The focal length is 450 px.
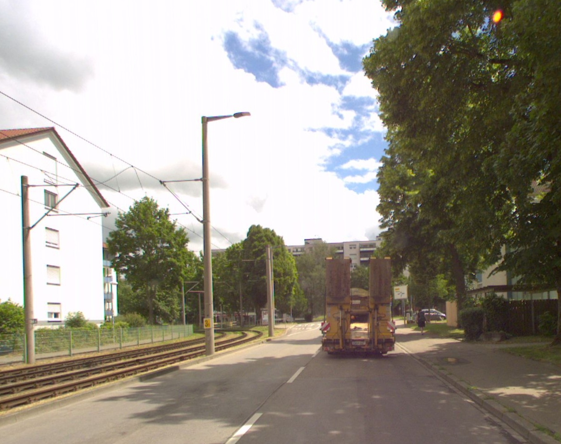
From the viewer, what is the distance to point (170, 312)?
60812 millimetres

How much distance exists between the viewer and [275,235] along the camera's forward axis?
6718 cm

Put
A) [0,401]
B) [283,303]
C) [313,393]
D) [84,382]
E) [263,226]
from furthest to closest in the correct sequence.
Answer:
1. [283,303]
2. [263,226]
3. [84,382]
4. [0,401]
5. [313,393]

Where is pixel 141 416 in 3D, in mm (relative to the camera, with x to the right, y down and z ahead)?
(-2127, 2990, 6932)

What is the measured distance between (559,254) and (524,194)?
744 cm

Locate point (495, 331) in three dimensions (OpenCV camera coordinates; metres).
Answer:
(9.23, 4.48, 17.57)

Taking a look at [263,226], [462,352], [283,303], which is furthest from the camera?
[283,303]

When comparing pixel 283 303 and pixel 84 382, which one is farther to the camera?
pixel 283 303

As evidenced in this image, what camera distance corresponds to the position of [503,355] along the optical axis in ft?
40.5

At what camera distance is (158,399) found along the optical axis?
27.1 feet

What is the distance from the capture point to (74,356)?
71.9 ft

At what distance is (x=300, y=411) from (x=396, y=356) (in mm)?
8774

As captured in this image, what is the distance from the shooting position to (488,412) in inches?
239

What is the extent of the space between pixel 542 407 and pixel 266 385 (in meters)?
5.86

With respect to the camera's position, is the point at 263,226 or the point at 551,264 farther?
the point at 263,226

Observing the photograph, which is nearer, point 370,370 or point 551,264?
point 370,370

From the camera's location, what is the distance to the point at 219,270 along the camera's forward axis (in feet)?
262

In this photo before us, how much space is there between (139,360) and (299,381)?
32.8 ft

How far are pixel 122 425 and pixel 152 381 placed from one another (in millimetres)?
4560

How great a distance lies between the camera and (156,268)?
5149 centimetres

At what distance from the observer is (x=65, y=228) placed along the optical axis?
126ft

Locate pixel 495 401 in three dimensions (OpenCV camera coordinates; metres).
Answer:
(3.41, 2.77, 6.32)

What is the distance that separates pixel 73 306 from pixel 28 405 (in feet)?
104
